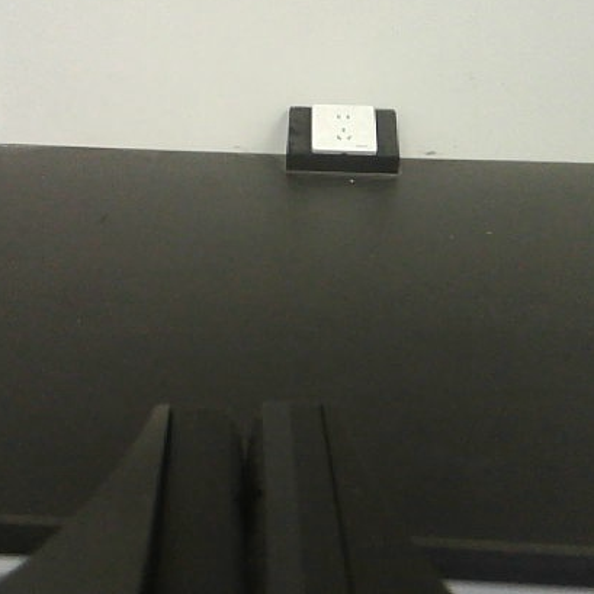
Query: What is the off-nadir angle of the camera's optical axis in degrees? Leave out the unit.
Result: 64
